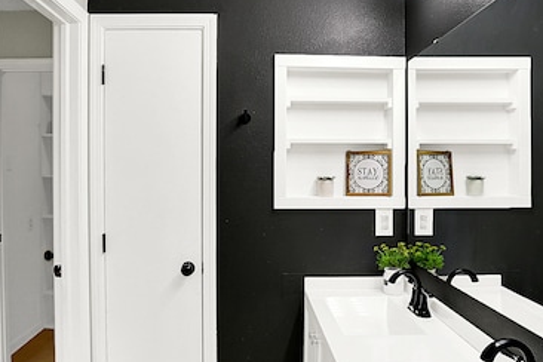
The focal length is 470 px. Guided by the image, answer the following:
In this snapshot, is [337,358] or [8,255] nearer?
[337,358]

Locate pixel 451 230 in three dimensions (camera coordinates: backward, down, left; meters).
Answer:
(-1.97, 0.20, -0.74)

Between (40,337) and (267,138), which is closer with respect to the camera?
(267,138)

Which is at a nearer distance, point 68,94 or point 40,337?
point 68,94

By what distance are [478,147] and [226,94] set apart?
1.20 metres

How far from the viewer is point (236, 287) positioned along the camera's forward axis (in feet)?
7.91

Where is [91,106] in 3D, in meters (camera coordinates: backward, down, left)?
(-2.29, -0.37, 0.89)

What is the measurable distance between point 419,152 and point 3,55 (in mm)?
2903

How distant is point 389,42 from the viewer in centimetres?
242

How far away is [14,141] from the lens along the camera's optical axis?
357 cm

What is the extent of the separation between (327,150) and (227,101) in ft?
1.85

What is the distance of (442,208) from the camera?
207cm

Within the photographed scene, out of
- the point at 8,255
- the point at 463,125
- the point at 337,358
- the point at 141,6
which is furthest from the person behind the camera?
the point at 8,255

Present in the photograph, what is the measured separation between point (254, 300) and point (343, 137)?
37.3 inches

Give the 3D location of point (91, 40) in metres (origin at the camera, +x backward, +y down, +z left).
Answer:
(-2.31, -0.70, 0.90)

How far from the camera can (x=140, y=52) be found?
7.69 feet

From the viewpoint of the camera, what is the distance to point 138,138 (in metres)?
2.34

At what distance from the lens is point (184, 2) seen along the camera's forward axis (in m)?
2.36

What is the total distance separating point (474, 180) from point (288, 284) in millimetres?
1046

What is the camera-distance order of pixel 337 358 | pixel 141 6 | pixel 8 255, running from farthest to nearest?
pixel 8 255
pixel 141 6
pixel 337 358

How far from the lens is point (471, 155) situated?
1865 mm

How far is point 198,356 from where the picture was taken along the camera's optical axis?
94.4 inches

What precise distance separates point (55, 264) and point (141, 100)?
2.95 ft
